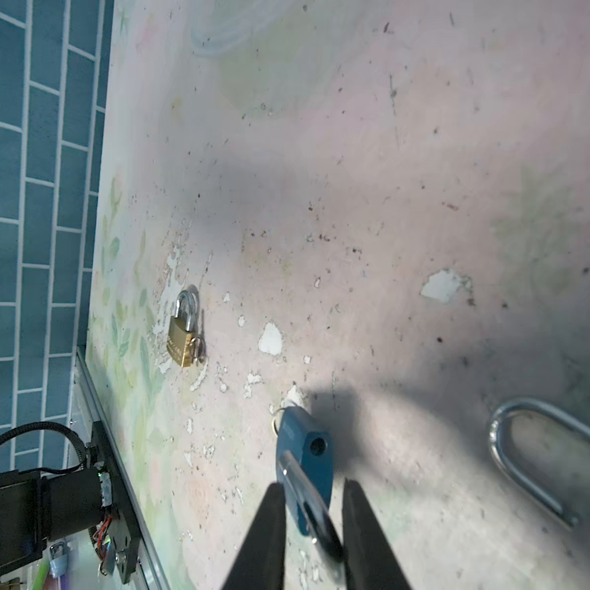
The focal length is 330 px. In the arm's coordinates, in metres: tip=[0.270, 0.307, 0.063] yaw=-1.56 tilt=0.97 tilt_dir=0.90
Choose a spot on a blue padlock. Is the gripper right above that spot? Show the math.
Blue padlock: at (302, 437)
Going straight down, the gripper lands at: (307, 498)
Gap right in the picture ≈ -0.026 m
Gap up in the picture ≈ 0.007 m
Picture right, in the arm's axes = (cos(yaw), sin(yaw)) = (cos(-1.56), sin(-1.56)) = (0.011, -1.000)
Picture up, in the arm's axes = (-sin(yaw), cos(yaw)) = (1.000, 0.011)
Move = gap right × picture right + gap up × picture up = -0.026 × (0.011, -1.000) + 0.007 × (1.000, 0.011) = (0.007, 0.026) m
Goal = tip + move = (0.270, 0.307) + (0.007, 0.026) = (0.277, 0.333) m
Length of the move = √(0.007² + 0.026²) = 0.027 m
Lined up (within 0.02 m)? 0.027 ≥ 0.02, so no
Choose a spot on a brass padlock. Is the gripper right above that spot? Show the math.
Brass padlock: at (184, 340)
Going straight down, the gripper lands at: (307, 498)
Gap right in the picture ≈ -0.177 m
Gap up in the picture ≈ 0.040 m
Picture right, in the arm's axes = (cos(yaw), sin(yaw)) = (cos(-1.56), sin(-1.56)) = (0.011, -1.000)
Picture up, in the arm's axes = (-sin(yaw), cos(yaw)) = (1.000, 0.011)
Move = gap right × picture right + gap up × picture up = -0.177 × (0.011, -1.000) + 0.040 × (1.000, 0.011) = (0.038, 0.177) m
Goal = tip + move = (0.270, 0.307) + (0.038, 0.177) = (0.308, 0.484) m
Length of the move = √(0.038² + 0.177²) = 0.181 m
Lined up (within 0.02 m)? 0.181 ≥ 0.02, so no
